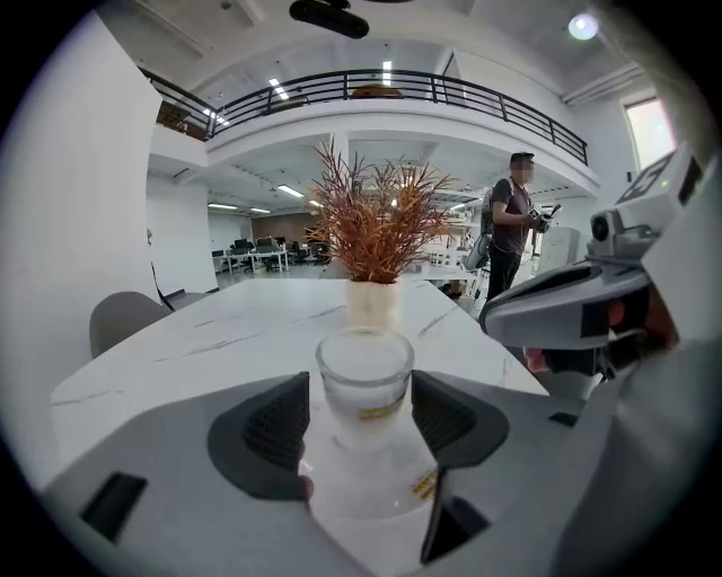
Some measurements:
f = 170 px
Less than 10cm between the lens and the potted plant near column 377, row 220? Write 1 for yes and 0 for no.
0
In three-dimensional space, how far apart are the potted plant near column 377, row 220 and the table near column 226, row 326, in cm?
32.6cm
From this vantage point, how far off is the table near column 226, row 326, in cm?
27.1cm
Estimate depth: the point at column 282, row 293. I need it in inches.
17.8in
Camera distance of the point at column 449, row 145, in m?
2.146m
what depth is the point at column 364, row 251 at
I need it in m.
0.215m
